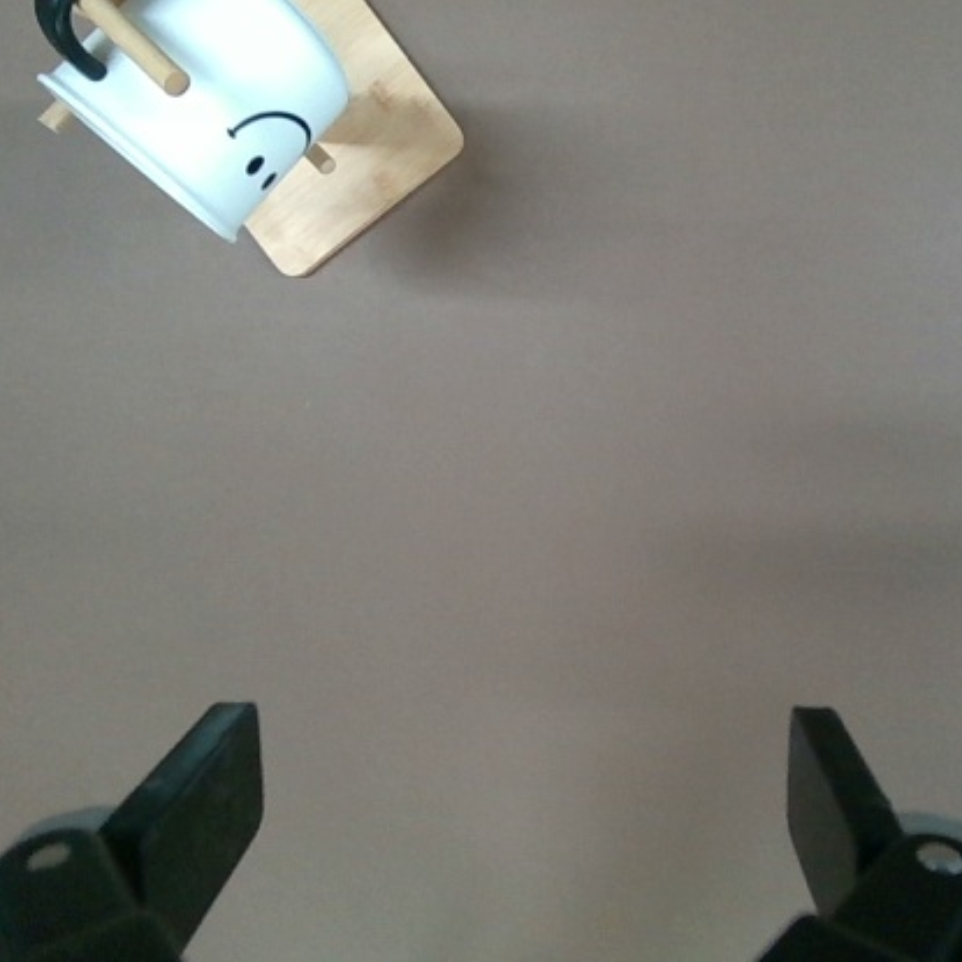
Before grasping the white cup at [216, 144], should you move the gripper right? True or false?
=> false
Quick one: in the hand's frame, is the white cup up or down from the tool line, and how far, in inches?
=> up 6.0
How far is it, along the gripper's heading, from the fingertips to the white cup, in inches? Just the number.
=> 7.8
